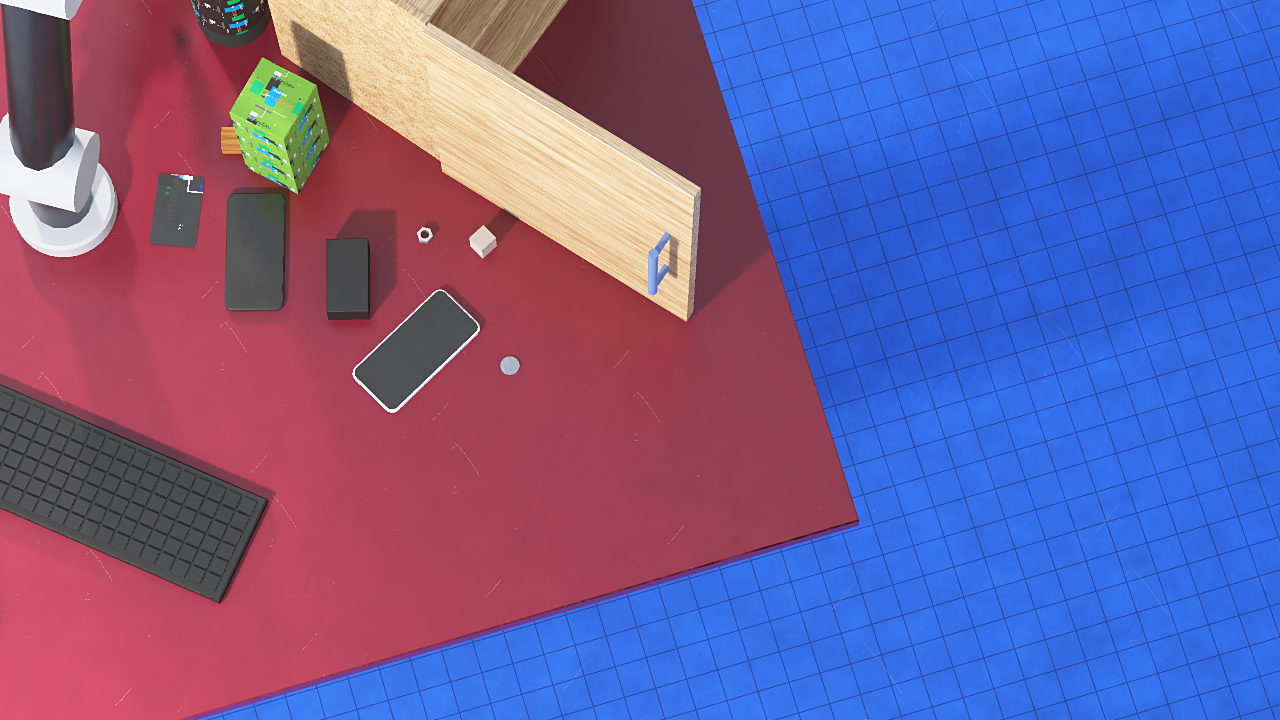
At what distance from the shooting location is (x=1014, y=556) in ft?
16.77

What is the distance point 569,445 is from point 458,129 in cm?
39.3

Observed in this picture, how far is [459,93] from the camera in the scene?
405.8 centimetres

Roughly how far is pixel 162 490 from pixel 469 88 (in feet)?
2.04

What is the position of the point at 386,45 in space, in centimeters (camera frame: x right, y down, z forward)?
(-27.6, -34.2, 410.9)

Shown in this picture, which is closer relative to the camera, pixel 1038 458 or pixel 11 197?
pixel 11 197

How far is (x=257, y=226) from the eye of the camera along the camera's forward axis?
14.339 feet

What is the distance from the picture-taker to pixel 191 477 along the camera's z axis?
428.4 cm

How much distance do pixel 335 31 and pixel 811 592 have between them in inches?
49.84

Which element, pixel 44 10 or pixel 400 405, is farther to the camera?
pixel 400 405

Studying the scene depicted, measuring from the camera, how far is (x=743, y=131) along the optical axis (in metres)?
5.26

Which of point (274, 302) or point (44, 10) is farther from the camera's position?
point (274, 302)

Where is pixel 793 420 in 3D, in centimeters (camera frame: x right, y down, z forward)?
(17.6, 6.9, 432.2)

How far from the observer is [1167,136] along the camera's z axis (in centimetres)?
526.6

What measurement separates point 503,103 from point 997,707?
1.44m

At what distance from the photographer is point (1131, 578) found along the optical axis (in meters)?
5.10

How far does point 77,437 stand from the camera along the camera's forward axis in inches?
169.11
